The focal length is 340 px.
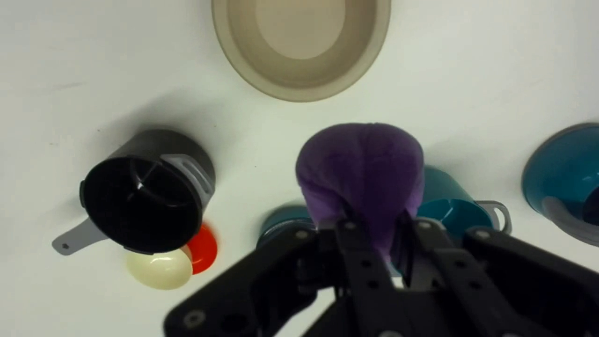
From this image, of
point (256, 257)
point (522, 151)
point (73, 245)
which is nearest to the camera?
point (256, 257)

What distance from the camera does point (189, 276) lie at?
0.438 meters

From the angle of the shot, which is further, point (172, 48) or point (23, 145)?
point (23, 145)

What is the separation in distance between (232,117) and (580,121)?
398mm

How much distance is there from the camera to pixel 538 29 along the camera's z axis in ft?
1.143

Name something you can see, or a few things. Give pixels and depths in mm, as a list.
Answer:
- red dish [205, 248]: 449 mm
- yellow dish [160, 270]: 436 mm

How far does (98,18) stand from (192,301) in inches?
13.66

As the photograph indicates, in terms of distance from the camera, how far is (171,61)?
0.354 metres

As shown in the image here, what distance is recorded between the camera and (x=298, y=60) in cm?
35.5

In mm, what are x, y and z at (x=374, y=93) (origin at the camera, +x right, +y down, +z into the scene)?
(79, -84, 375)

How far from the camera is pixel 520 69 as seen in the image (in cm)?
36.7

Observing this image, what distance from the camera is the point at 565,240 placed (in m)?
0.474

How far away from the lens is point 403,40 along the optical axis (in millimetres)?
350

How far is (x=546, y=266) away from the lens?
103 mm

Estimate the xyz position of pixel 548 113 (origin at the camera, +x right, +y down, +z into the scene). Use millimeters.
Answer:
(281, -64, 390)

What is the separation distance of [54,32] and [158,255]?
0.266 metres

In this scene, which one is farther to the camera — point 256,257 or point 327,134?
point 327,134

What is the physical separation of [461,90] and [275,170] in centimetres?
22.7
